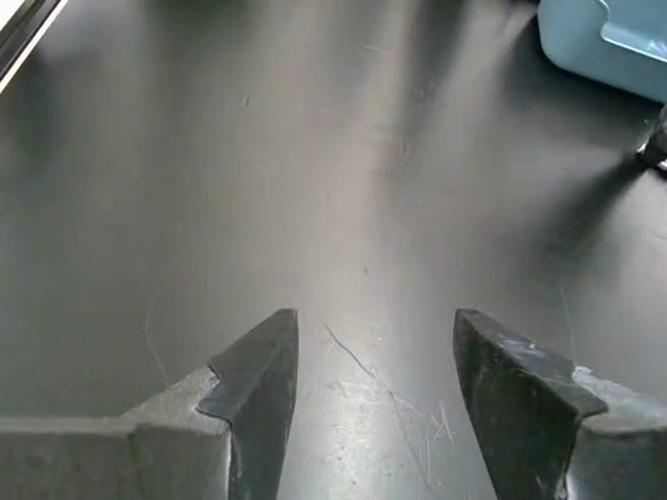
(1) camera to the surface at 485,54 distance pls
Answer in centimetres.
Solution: ~47.4 centimetres
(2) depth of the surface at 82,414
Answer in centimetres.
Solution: ~22.8 centimetres
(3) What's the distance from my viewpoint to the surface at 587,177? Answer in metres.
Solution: ~0.414 metres
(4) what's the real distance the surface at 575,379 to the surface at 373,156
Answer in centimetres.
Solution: ~31.1 centimetres
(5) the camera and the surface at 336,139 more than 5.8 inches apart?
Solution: Yep
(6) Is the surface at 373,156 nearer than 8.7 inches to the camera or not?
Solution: Nope
